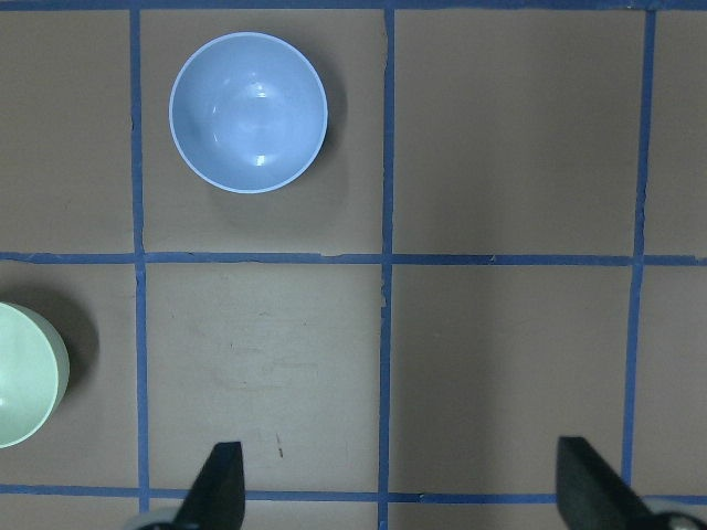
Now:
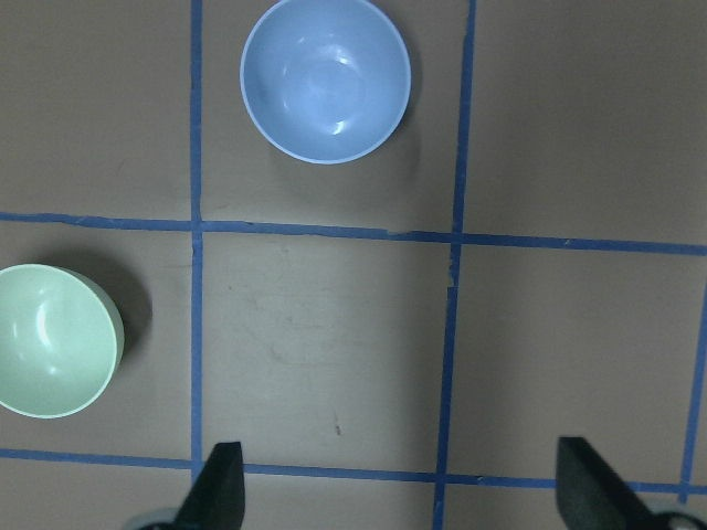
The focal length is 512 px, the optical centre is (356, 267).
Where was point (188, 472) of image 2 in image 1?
[136, 499]
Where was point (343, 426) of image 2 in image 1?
[286, 449]
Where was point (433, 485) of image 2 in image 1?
[376, 504]
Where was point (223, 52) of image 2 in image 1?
[161, 95]
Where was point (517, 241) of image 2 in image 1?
[445, 260]
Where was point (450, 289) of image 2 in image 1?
[383, 309]
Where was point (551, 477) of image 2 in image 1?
[496, 493]
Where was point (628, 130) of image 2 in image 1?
[542, 152]
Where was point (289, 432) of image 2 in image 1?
hidden
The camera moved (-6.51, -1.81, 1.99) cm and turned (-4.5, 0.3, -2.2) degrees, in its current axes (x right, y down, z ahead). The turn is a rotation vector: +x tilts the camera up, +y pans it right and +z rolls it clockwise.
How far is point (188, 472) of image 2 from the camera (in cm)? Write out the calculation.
Same point in image 1: (136, 499)
Lens distortion: small
With the camera's turn undone = (136, 499) rotated by (4.5, -0.3, 2.2) degrees = (132, 444)
Disparity in x = 132 − 188 = -56 px
Pixels from centre = 132 − 356 = -224 px
Depth = (focal length × move right − pixels from centre × move ahead) ÷ disparity = (512 × (-6.51) − (-224) × 1.99) ÷ (-56) = (-3333.12 − (-445.76)) ÷ (-56) = -2887.36 ÷ (-56) = 51.6 cm
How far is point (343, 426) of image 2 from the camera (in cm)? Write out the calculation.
Same point in image 1: (286, 449)
Lens distortion: small
With the camera's turn undone = (286, 449) rotated by (4.5, -0.3, 2.2) degrees = (279, 402)
Disparity in x = 279 − 343 = -64 px
Pixels from centre = 279 − 356 = -77 px
Depth = (focal length × move right − pixels from centre × move ahead) ÷ disparity = (512 × (-6.51) − (-77) × 1.99) ÷ (-64) = (-3333.12 − (-153.23)) ÷ (-64) = -3179.89 ÷ (-64) = 49.7 cm
